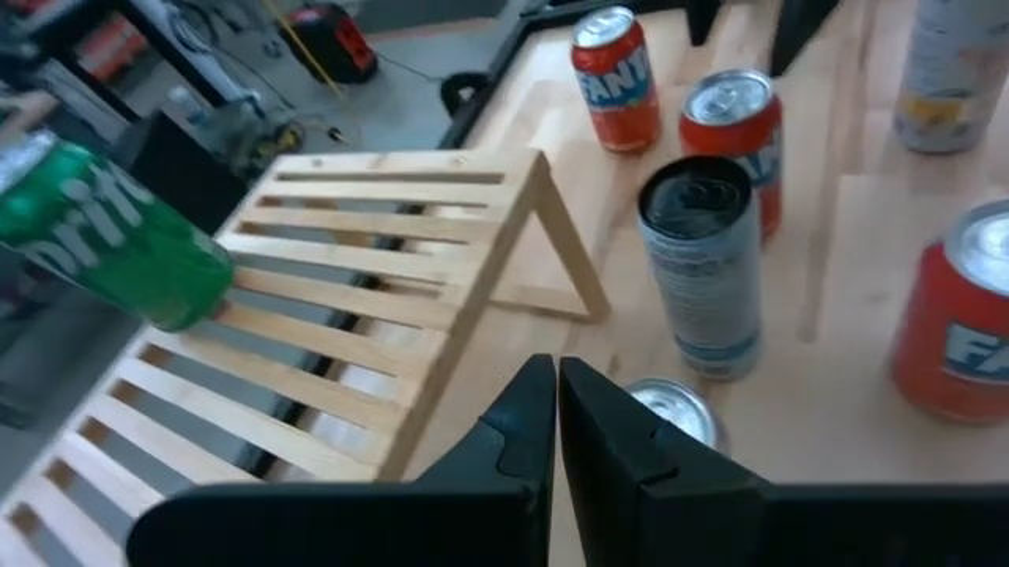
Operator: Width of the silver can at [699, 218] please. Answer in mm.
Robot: ~54 millimeters
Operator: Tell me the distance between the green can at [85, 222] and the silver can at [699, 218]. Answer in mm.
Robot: ~309 millimeters
